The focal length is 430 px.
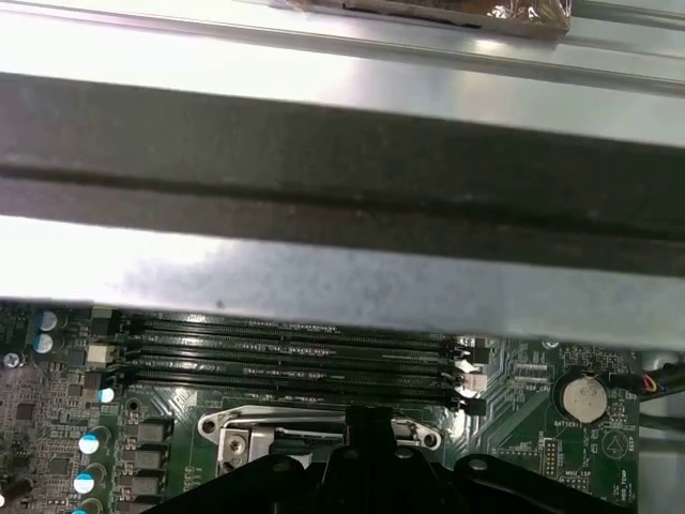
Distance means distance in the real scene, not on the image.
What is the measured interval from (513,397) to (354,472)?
112 mm

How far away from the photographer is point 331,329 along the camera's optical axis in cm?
18.3

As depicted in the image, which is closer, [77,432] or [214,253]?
[214,253]

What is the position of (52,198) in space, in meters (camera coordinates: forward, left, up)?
(0.033, 0.023, 0.005)

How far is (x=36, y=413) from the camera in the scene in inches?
6.80

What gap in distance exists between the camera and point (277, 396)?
0.179m

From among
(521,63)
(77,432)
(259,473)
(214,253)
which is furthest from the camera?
(521,63)

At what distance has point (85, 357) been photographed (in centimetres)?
17.6

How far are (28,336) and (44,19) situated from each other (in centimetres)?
15.5

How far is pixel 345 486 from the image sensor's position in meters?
0.096

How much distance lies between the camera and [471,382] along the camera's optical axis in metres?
0.169

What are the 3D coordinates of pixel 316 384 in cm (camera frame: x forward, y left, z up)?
(18.0, 1.0, -5.2)

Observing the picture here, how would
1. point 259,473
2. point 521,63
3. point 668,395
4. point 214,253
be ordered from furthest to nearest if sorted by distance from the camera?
1. point 521,63
2. point 668,395
3. point 259,473
4. point 214,253

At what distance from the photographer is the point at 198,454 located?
17.5 cm

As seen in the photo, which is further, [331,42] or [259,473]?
[331,42]

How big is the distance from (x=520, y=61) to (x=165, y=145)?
0.245 metres

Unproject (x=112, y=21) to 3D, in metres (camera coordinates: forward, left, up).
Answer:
(0.212, 0.115, 0.121)

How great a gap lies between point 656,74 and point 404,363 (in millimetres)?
215

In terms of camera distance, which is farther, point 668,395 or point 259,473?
point 668,395

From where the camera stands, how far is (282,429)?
0.175 meters

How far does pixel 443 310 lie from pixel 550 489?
84 mm

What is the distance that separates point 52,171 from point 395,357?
0.537 ft

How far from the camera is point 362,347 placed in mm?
182
